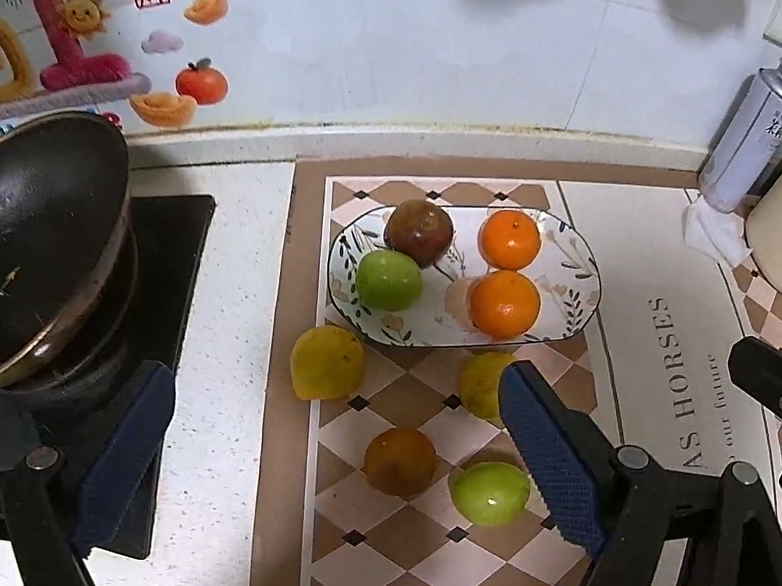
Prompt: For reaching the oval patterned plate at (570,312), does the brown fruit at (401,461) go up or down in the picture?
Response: up

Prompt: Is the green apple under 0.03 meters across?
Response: no

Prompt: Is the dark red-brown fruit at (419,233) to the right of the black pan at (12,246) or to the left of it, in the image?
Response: right

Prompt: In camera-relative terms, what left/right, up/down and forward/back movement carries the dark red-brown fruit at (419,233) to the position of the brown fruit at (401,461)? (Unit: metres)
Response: 0.028 meters to the left; 0.167 meters down; 0.106 meters back

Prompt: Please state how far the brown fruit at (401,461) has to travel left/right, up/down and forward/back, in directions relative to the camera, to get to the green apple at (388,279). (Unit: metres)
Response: 0.002 meters to the left; 0.128 meters up; 0.083 meters forward

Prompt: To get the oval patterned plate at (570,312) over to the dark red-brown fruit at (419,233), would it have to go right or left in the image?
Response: left

